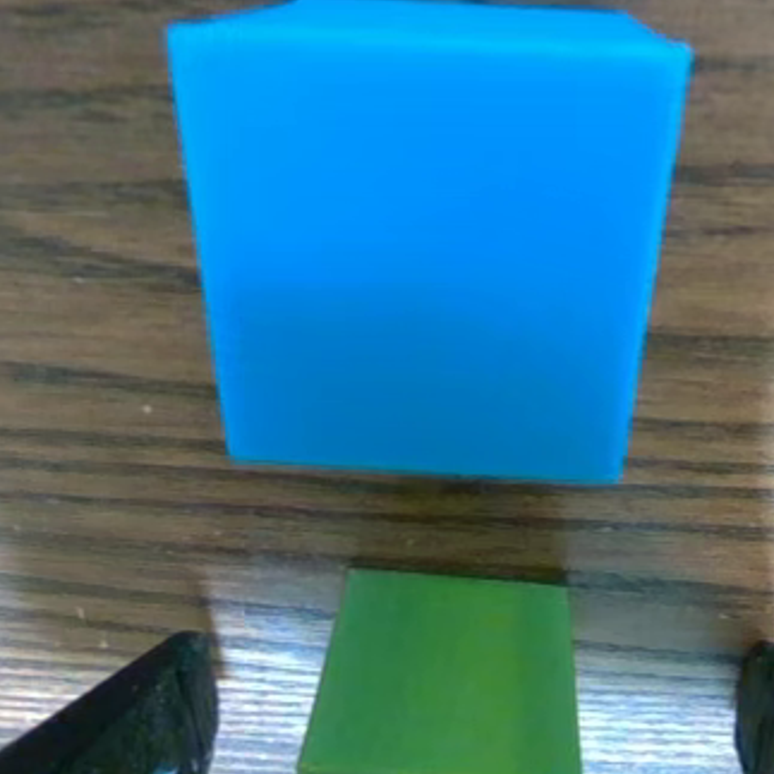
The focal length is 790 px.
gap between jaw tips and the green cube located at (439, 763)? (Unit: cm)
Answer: 2.9
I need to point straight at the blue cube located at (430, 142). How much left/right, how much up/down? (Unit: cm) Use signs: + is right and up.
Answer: -0.2, 6.8
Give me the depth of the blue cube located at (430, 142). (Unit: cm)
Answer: 4.0
